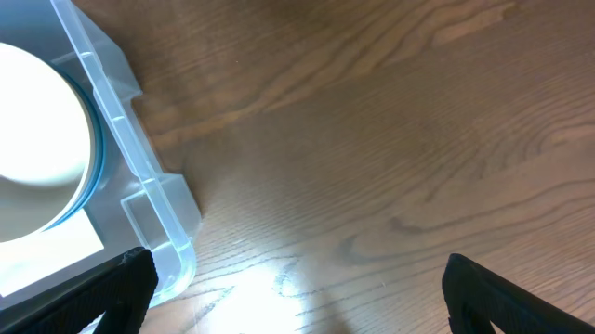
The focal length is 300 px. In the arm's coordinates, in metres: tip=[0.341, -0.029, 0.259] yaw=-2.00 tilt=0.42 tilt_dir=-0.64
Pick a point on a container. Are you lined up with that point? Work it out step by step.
Container: at (141, 210)
Where the gripper would land: (275, 192)
Error right in the image ≈ -0.153 m
Error up in the image ≈ -0.021 m
Image right, in the arm's axes = (cos(yaw), sin(yaw)) = (cos(-2.00), sin(-2.00)) = (-0.416, -0.909)
Image up, in the arm's axes = (-sin(yaw), cos(yaw)) = (0.909, -0.416)
Move = error right * image right + error up * image up = -0.153 * (-0.416, -0.909) + (-0.021) * (0.909, -0.416) = (0.045, 0.148) m
Goal = tip + move = (0.341, -0.029) + (0.045, 0.148) = (0.386, 0.119) m
Distance to move = sqrt(0.045^2 + 0.148^2) = 0.155 m
Lined up (within 0.02 m)? 0.155 >= 0.02, so no
